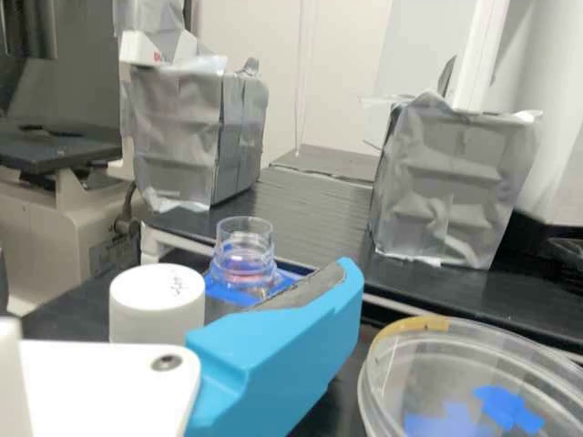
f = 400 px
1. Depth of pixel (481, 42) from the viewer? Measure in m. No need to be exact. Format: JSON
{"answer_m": 0.26}
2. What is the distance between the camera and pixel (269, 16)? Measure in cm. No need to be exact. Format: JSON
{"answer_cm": 106}
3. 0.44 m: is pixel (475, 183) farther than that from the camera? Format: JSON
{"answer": false}
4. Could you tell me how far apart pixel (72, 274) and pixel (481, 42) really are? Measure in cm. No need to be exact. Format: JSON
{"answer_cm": 40}
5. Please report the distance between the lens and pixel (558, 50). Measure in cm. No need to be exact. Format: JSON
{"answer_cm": 29}
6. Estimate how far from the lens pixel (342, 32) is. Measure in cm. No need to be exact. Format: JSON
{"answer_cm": 102}
